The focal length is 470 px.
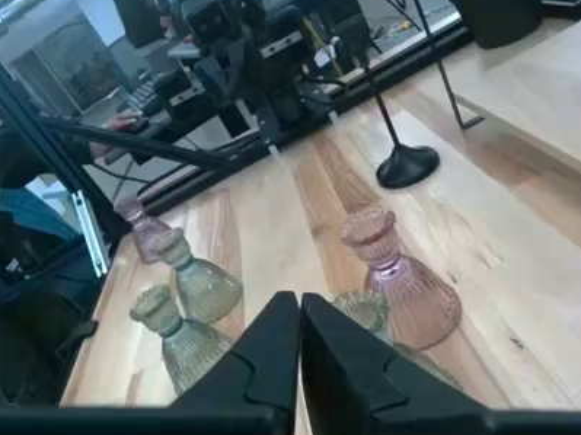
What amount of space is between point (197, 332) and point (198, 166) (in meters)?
0.439

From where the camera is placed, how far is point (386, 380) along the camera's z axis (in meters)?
0.064

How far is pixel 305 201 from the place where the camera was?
596 millimetres

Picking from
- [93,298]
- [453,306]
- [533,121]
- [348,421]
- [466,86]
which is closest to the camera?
[348,421]

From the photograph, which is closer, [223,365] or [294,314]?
[223,365]

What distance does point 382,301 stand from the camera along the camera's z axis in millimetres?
265

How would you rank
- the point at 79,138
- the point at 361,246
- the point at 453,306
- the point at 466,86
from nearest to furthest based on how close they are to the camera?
1. the point at 361,246
2. the point at 453,306
3. the point at 466,86
4. the point at 79,138

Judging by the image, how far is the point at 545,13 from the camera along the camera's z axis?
2.210 feet

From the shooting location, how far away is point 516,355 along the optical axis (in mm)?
300

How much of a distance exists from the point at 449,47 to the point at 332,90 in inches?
7.54

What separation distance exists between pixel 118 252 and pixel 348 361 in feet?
2.479

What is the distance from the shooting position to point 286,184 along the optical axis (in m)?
0.662

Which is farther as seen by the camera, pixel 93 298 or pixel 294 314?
pixel 93 298

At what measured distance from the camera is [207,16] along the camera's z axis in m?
0.563

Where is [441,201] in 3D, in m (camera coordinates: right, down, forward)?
(0.143, -0.015, 0.462)

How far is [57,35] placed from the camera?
135.67 inches

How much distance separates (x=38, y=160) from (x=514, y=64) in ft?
2.390

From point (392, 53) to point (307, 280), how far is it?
0.544 m

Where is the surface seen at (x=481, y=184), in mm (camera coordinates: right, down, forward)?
(177, -31, 455)

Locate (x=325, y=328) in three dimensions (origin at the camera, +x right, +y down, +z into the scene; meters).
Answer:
(0.006, 0.019, 0.082)

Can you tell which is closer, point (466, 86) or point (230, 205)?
point (466, 86)

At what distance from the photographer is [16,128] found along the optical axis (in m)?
0.711

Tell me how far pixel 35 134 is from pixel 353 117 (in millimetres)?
498
